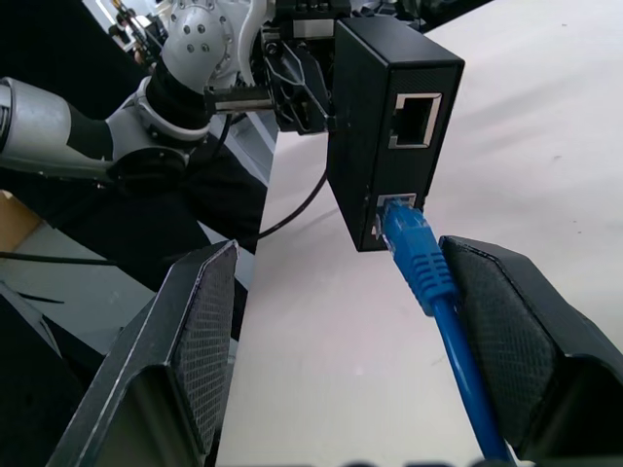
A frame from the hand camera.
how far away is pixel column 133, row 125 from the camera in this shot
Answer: Approx. 311 mm.
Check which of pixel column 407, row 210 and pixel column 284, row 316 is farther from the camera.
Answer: Pixel column 284, row 316.
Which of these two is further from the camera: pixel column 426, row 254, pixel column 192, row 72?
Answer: Pixel column 192, row 72.
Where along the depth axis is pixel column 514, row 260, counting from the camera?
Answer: Approx. 75 mm.
